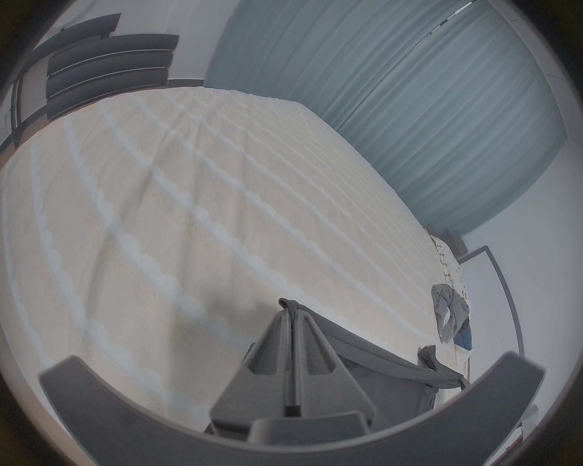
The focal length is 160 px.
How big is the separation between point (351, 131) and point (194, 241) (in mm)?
1470

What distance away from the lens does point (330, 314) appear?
193mm

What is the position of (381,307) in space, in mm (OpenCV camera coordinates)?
(173, 141, 257)

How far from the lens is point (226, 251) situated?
0.162 m

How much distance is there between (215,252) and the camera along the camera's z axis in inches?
6.08

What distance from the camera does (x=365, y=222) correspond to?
1.279 feet

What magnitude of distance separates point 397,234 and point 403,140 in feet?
3.559

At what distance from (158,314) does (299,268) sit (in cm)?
16.4

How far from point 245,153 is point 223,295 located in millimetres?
244

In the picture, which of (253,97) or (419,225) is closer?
(253,97)

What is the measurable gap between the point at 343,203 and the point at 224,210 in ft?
0.939

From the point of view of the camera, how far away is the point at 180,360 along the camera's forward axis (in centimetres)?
9.0

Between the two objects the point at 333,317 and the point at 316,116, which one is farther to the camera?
the point at 316,116

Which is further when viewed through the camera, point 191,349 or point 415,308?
point 415,308

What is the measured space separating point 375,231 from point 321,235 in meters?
0.228

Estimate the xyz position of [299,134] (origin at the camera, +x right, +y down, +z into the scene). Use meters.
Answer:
(0.029, -0.340, 0.485)

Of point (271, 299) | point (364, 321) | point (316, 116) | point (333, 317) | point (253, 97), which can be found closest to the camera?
point (271, 299)

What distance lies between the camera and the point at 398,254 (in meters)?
0.422

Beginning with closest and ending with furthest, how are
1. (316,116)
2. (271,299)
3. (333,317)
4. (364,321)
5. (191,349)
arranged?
(191,349) → (271,299) → (333,317) → (364,321) → (316,116)

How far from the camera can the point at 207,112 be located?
0.275 metres

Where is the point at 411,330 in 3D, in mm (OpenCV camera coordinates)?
(283, 228, 277)

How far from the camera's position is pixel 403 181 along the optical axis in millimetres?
1217

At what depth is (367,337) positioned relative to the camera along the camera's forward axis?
0.204m
